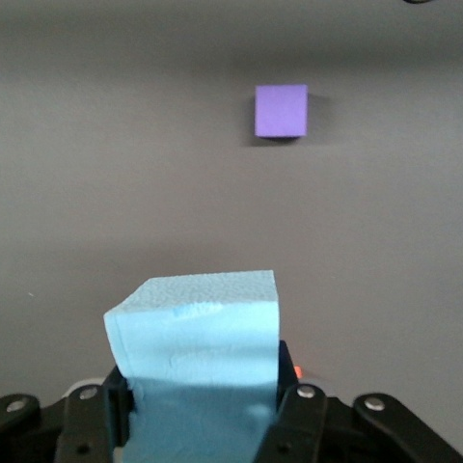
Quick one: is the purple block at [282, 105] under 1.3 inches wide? no
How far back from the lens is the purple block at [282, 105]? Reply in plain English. The camera sees the purple block at [282, 105] at a depth of 18.0 inches.
